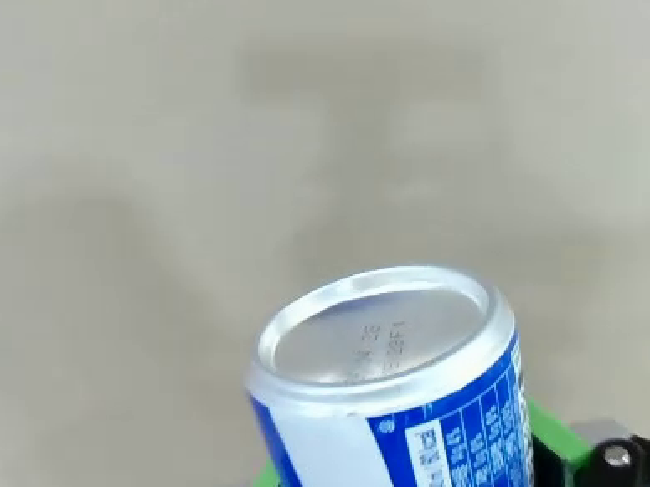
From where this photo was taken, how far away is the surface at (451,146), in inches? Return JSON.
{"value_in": 8.1}

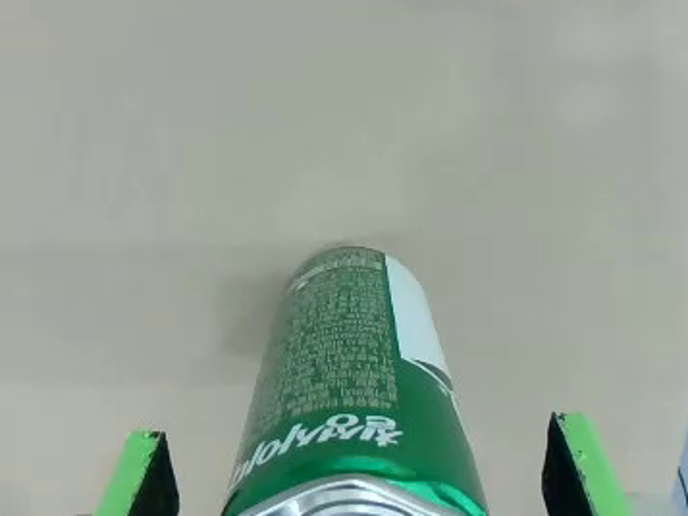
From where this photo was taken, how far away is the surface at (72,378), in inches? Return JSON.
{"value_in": 9.8}

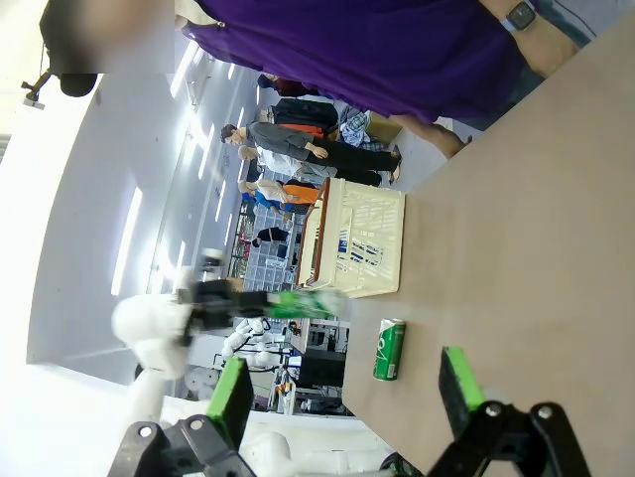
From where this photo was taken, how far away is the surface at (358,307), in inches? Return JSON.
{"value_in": 44.1}

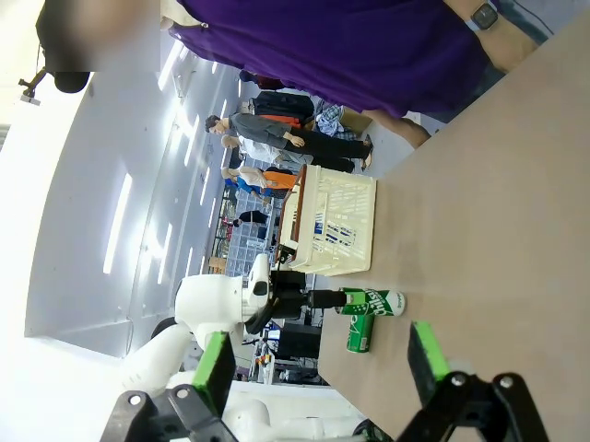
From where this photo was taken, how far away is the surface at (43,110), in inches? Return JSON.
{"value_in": 70.1}

